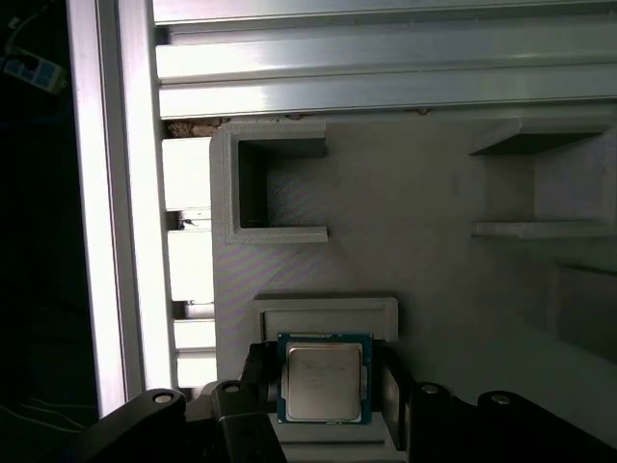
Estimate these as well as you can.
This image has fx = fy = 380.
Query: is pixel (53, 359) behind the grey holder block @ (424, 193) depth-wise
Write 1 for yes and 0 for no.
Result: 1
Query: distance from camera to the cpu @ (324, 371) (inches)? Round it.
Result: 6 inches
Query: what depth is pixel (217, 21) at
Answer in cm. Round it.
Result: 16 centimetres
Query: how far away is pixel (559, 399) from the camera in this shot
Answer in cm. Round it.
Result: 16 centimetres
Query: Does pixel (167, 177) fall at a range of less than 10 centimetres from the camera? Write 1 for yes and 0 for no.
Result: 0
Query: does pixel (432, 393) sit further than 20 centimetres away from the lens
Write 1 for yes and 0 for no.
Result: 0
